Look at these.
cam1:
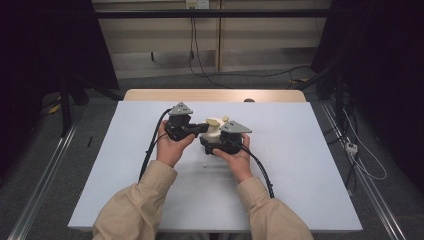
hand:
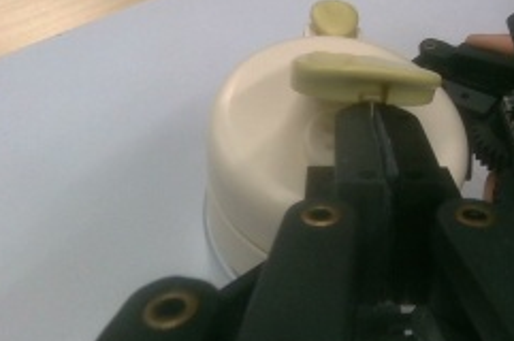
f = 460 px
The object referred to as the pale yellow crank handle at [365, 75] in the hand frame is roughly 1.2 in long.
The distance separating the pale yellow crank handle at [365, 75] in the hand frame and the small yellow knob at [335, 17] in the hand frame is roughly 3.2 in.
